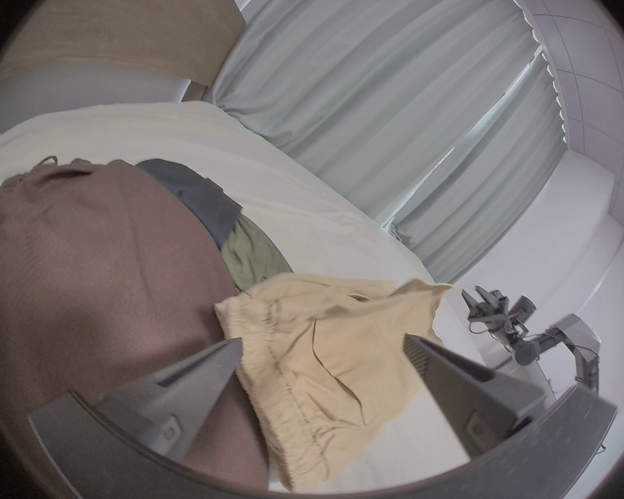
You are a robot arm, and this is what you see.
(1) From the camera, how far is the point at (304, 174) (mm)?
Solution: About 865 mm from the camera.
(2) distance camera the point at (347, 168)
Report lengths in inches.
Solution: It's roughly 42.6 in from the lens.
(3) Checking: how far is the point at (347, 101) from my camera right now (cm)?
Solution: Approximately 85.2 cm.
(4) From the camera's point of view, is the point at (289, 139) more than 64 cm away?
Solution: yep
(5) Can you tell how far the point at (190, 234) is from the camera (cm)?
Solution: Approximately 14.5 cm.
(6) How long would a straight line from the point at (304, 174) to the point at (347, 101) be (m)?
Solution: About 0.529 m apart.
